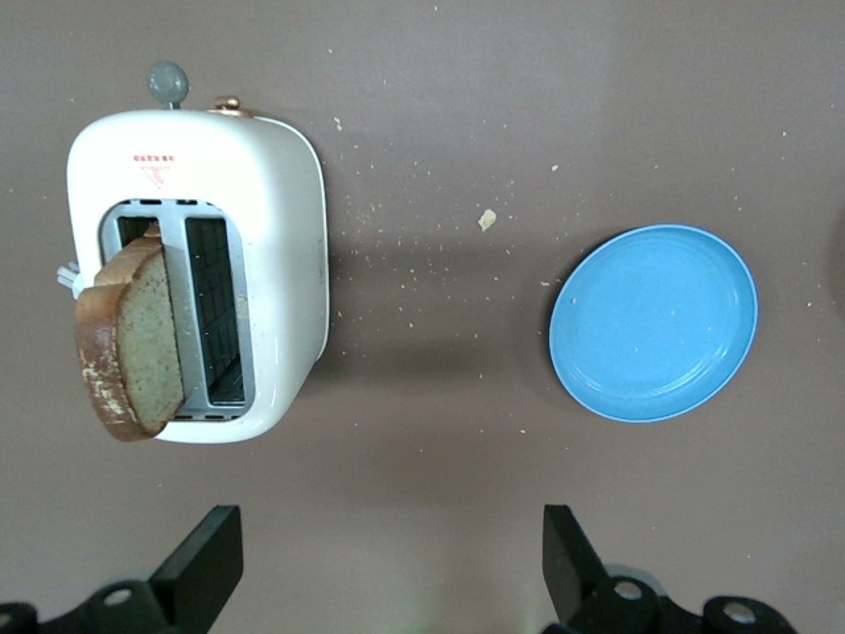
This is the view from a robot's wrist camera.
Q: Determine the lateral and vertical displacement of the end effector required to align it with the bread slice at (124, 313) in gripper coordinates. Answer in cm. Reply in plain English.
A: The sideways and vertical offset from the gripper's axis to the bread slice at (124, 313) is 15.0 centimetres to the left and 5.8 centimetres up.
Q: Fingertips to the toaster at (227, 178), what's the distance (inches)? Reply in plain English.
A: The toaster at (227, 178) sits 9.0 inches from the gripper's fingertips.
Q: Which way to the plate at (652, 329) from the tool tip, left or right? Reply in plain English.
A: To bring the tool in line with the plate at (652, 329), nudge it right.
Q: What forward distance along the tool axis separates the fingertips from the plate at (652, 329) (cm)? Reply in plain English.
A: Measured along the approach axis, the fingertips are short of the plate at (652, 329) by 34.3 centimetres.
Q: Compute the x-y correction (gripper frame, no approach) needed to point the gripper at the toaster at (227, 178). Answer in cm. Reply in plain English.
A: To center the toaster at (227, 178) on the tool axis, the gripper moves 10.8 centimetres to the left and 13.5 centimetres up.
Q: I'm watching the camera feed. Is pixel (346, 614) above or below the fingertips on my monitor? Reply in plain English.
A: Pixel (346, 614) appears below the fingertips in the image.
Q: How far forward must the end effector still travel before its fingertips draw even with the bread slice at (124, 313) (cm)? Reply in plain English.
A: The approach depth from the fingertips to the bread slice at (124, 313) is about 11.0 centimetres.
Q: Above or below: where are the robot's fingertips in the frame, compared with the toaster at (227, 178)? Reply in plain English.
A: In the frame, the robot's fingertips are below the toaster at (227, 178).
